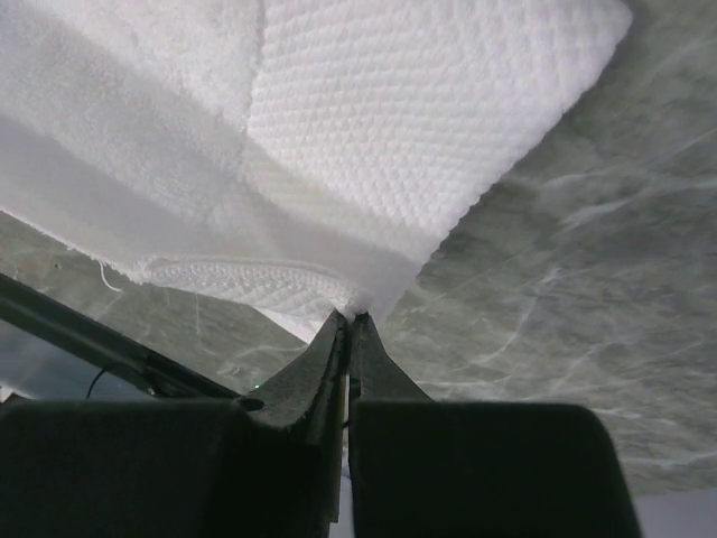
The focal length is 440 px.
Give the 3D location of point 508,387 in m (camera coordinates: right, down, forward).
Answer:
(0.076, 0.065, 0.238)

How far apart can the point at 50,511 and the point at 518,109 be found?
12.9cm

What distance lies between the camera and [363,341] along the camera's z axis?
0.374 feet

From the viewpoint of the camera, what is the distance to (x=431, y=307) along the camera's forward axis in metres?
0.210

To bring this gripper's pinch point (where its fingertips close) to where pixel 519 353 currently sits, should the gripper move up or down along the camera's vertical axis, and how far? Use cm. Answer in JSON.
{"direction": "down", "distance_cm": 2.4}

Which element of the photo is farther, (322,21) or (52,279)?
(52,279)

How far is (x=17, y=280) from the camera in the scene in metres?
0.376

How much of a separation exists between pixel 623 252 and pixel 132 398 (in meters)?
0.539

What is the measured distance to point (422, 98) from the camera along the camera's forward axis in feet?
0.418

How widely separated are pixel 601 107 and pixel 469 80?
37 mm

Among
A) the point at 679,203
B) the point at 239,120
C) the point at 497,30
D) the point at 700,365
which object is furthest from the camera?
the point at 700,365

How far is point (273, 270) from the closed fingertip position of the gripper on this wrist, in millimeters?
38

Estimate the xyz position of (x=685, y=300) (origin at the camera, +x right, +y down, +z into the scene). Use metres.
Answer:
(0.115, 0.012, 0.158)

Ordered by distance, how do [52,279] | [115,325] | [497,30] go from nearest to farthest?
[497,30]
[52,279]
[115,325]

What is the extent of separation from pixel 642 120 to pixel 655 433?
0.587 feet

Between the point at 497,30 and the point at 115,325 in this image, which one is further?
the point at 115,325

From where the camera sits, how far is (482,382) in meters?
0.244

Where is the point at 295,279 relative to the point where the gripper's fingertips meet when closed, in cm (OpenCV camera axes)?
(-2.1, -1.4, 1.4)

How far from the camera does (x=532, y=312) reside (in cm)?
19.0

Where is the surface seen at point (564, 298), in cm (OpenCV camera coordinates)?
(7.9, 1.3, 17.7)

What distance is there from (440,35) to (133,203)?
0.135 metres

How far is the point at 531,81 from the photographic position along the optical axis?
0.117 metres

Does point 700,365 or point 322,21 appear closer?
point 322,21

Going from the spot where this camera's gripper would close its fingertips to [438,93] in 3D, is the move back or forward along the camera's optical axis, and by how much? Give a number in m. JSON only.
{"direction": "back", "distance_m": 0.024}

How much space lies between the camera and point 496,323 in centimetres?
20.3

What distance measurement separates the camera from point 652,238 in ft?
0.475

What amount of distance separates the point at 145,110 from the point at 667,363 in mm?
232
